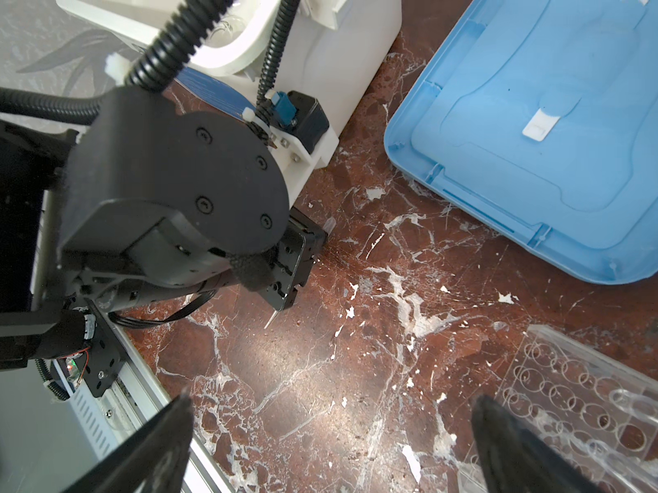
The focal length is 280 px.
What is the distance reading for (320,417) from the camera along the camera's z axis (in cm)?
28.1

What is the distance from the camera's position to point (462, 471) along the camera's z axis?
0.230 meters

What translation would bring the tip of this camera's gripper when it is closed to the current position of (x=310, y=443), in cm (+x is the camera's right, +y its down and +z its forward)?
(-1.7, 13.4, 18.5)

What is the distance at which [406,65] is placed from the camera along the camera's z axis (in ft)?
1.072

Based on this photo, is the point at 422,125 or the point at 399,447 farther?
the point at 422,125

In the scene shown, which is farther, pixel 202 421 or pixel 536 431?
pixel 202 421

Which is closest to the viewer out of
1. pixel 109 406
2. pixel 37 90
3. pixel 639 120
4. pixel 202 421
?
pixel 639 120

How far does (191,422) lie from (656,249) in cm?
31.9

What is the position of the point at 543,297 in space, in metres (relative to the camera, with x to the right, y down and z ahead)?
(0.181, 0.040, 0.235)

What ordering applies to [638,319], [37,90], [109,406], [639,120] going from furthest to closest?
[37,90]
[109,406]
[639,120]
[638,319]

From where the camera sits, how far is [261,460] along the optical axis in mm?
294

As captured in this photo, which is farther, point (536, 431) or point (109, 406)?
point (109, 406)

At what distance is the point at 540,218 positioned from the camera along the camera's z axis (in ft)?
0.794

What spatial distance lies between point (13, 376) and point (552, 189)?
0.820 m

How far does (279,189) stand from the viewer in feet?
0.434

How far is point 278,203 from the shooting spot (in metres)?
0.129

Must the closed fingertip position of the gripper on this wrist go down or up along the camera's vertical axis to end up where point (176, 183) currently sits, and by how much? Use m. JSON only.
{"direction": "up", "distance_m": 0.071}

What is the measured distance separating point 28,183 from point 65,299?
0.053m

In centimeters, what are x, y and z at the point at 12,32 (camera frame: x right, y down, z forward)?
(-50.7, -32.3, 44.7)

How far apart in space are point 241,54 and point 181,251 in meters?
0.133

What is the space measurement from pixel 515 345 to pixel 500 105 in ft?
0.695

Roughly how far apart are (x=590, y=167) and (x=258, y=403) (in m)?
0.382

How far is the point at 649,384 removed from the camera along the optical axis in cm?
17.6

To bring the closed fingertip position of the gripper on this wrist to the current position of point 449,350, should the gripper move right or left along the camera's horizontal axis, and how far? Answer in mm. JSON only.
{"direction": "right", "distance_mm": 110}

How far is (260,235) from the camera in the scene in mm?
117

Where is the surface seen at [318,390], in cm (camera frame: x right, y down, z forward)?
(-1.1, 13.9, 28.7)

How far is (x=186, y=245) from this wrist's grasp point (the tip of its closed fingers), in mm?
74
